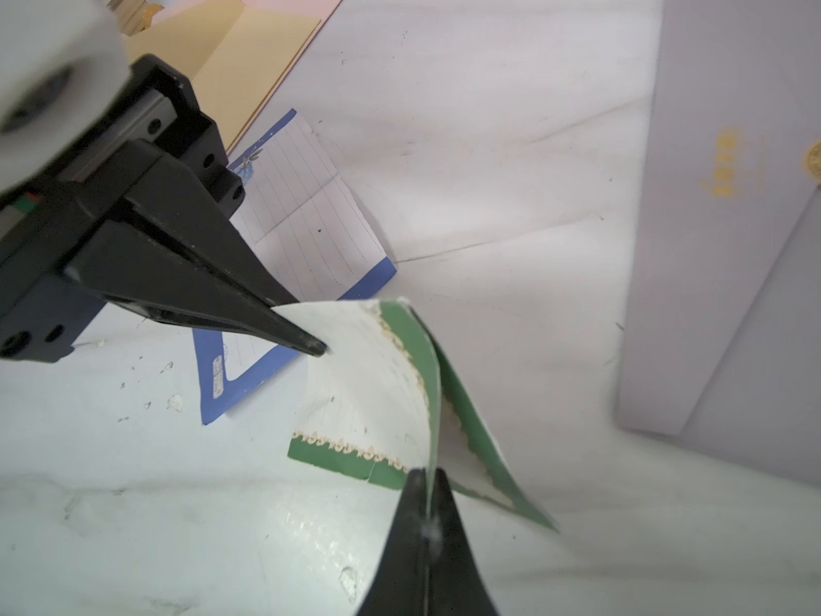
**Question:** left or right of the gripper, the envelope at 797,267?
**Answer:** The answer is right.

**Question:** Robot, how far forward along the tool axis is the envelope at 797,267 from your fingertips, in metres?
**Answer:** Around 0.056 meters to go.

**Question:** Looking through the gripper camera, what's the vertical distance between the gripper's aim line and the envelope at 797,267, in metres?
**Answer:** It's 0.040 meters up.

